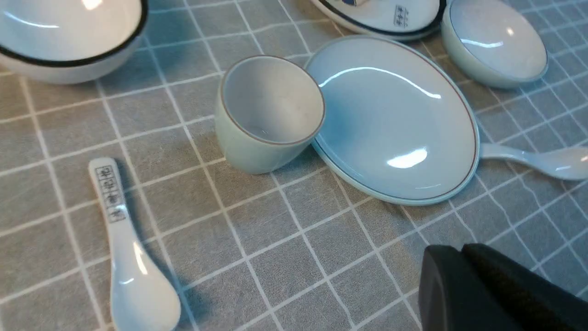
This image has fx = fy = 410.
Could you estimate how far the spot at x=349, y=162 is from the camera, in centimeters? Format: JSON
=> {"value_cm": 35.0}
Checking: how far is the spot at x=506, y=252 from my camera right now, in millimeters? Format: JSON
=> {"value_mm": 368}
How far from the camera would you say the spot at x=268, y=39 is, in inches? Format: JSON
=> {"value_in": 15.7}
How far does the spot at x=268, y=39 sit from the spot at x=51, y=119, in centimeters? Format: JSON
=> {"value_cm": 20.1}
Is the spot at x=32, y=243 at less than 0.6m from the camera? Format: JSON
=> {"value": true}
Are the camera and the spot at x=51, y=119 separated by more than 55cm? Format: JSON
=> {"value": false}
